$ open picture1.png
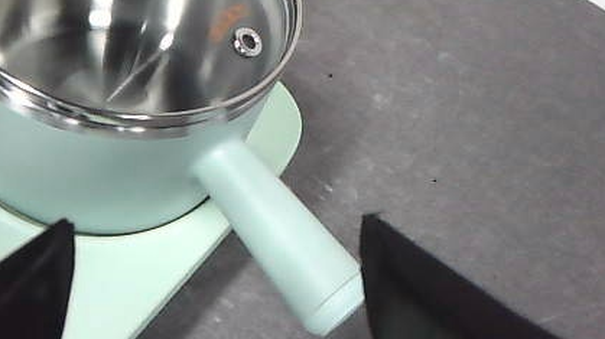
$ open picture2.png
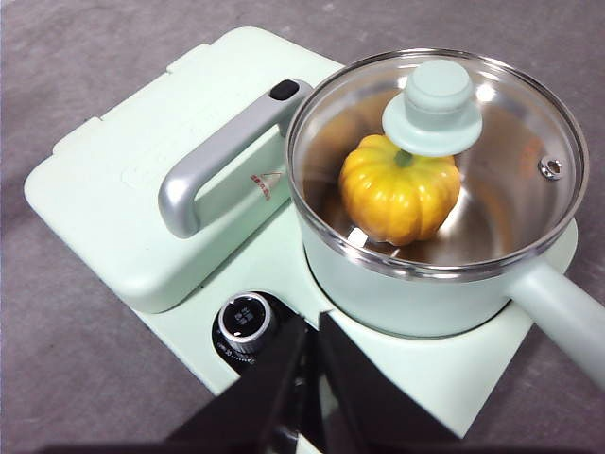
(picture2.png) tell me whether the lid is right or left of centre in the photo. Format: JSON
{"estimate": "right"}
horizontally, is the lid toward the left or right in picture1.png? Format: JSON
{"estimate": "left"}
